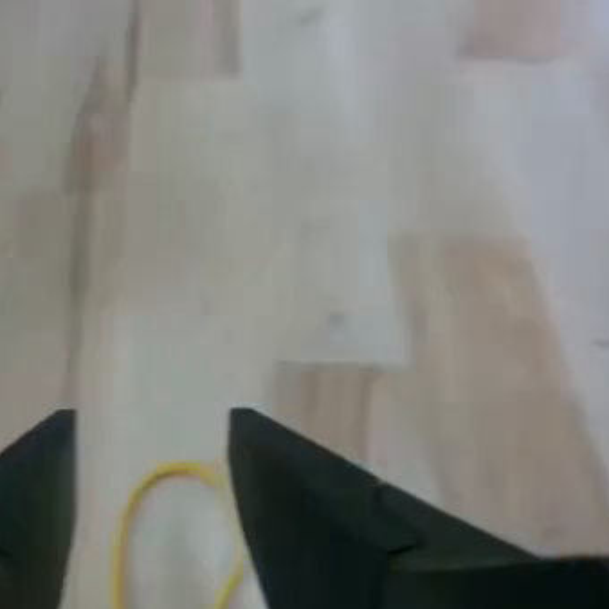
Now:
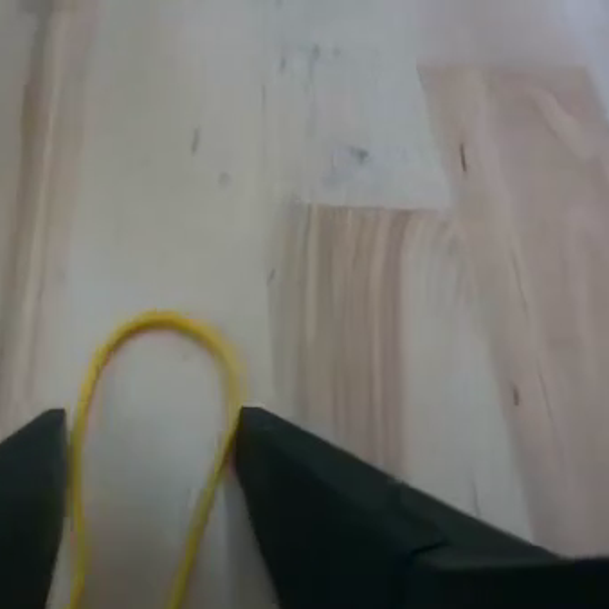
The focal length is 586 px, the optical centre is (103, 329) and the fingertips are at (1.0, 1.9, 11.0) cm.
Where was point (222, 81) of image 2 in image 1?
[231, 257]
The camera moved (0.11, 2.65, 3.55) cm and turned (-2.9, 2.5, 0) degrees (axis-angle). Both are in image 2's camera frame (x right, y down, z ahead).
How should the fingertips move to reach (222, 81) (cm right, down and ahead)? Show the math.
Match in image 1: (231, 257)
Lens distortion: small
Without the rotation = (231, 257) rotated by (2.9, -2.5, 0) degrees = (205, 227)
Parallax in y = 227 - 81 = 146 px
Pixels from centre = 227 - 329 = -102 px
Depth = (focal length × move down - pixels from centre × move ahead) / parallax = (586 × 2.65 - (-102) × 3.55) / 146 = (1552.9 - (-362.1)) / 146 = 1915 / 146 = 13.1 cm
Right of the camera = (x - centre x) × depth / focal length = (222 - 103) × 13.1 / 586 = 2.7 cm
Down from the camera = (y - centre y) × depth / focal length = (81 - 329) × 13.1 / 586 = -5.5 cm
Offset = (right, down, depth) - fingertips = (2.7, -5.5, 13.1) - (1.0, 1.9, 11.0) = (1.7, -7.4, 2.1) cm
Between the fingers? no
